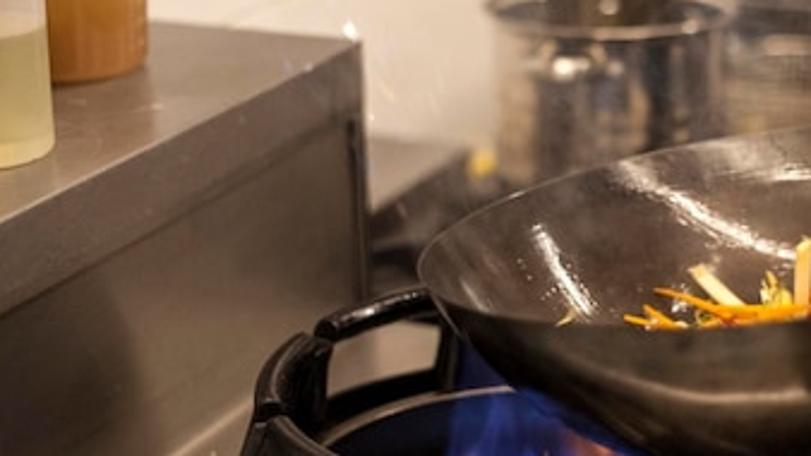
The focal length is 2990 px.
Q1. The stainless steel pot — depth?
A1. The stainless steel pot sits about 233 centimetres away.

